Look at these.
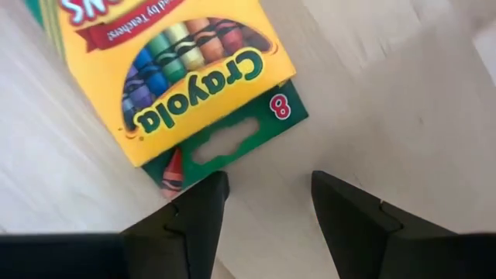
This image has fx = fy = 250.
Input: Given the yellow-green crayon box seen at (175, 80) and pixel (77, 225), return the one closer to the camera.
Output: The yellow-green crayon box seen at (175, 80)
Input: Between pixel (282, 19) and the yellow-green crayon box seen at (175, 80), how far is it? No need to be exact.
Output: 5 centimetres
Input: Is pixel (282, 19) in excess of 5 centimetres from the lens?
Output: Yep
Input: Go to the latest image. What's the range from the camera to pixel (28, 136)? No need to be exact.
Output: 11 centimetres
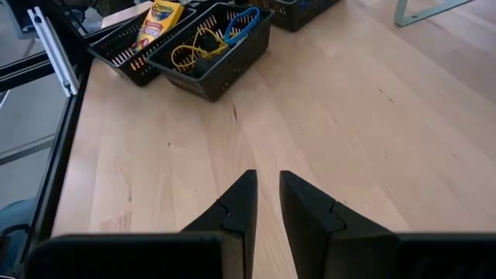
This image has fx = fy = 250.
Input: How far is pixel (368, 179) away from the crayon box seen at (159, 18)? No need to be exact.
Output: 39 centimetres
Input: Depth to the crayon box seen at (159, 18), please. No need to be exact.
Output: 41 centimetres
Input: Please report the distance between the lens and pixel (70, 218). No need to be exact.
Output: 27 centimetres
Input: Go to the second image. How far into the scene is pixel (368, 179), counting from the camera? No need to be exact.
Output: 23 centimetres
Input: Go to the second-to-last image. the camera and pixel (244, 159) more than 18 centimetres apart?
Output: Nope
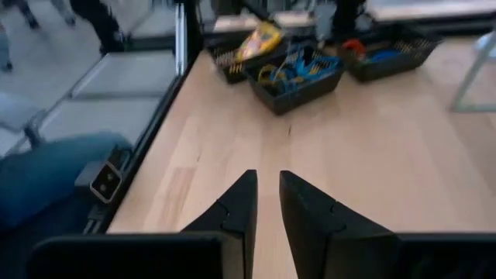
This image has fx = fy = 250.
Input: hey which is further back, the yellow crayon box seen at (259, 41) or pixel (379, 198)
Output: The yellow crayon box seen at (259, 41)
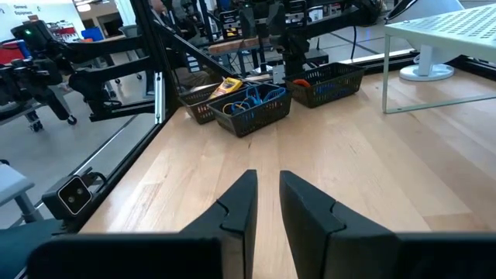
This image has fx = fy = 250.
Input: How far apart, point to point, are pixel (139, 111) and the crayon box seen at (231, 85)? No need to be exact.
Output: 32 centimetres
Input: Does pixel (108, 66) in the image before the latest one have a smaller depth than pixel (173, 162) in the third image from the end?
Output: Nope
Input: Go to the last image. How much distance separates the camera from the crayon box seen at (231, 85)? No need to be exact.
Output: 63 centimetres
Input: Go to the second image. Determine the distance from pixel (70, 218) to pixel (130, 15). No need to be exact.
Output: 49 centimetres
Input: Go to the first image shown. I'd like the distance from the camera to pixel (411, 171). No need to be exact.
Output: 11 centimetres
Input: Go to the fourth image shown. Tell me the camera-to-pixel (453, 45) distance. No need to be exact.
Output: 25 centimetres
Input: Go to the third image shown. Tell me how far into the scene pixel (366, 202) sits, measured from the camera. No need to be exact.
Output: 31 centimetres
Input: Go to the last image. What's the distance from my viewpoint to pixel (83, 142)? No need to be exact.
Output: 289 centimetres
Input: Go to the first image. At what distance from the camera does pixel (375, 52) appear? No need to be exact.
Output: 10 centimetres
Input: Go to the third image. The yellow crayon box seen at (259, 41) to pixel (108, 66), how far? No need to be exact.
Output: 239 centimetres
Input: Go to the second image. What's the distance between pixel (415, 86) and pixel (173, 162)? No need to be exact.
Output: 28 centimetres
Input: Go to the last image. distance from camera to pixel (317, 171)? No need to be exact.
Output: 35 centimetres
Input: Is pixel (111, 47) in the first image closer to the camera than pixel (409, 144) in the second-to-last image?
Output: Yep
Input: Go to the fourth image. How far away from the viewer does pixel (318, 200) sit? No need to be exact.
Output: 8 centimetres
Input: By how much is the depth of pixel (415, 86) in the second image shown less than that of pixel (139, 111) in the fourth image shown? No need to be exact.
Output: 49 centimetres
